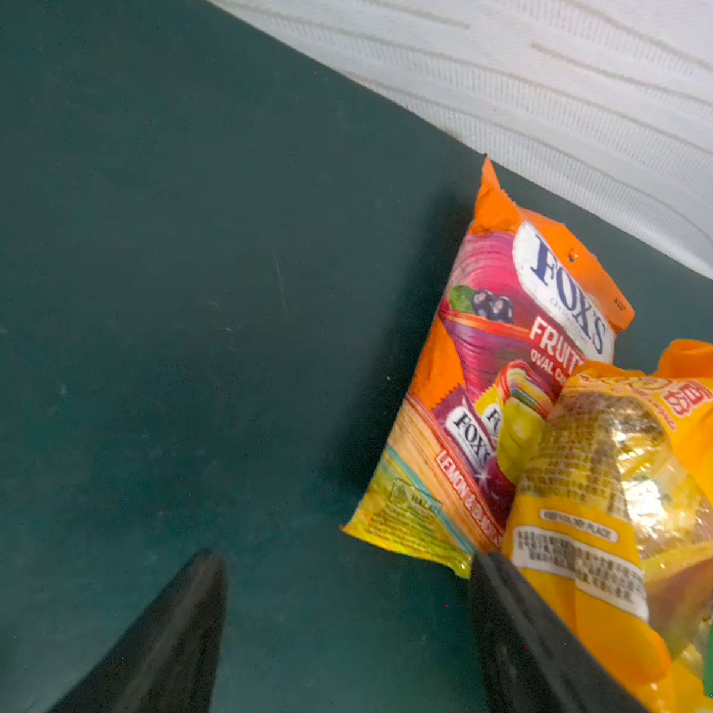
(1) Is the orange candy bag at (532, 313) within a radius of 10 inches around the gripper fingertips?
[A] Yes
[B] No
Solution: [A] Yes
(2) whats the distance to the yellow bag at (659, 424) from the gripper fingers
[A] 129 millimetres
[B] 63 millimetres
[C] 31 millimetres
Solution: [A] 129 millimetres
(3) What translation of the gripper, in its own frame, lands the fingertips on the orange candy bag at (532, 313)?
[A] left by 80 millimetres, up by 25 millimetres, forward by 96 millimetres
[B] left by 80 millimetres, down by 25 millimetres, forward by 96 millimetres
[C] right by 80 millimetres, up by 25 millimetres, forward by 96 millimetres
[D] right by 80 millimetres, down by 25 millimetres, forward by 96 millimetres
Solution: [C] right by 80 millimetres, up by 25 millimetres, forward by 96 millimetres
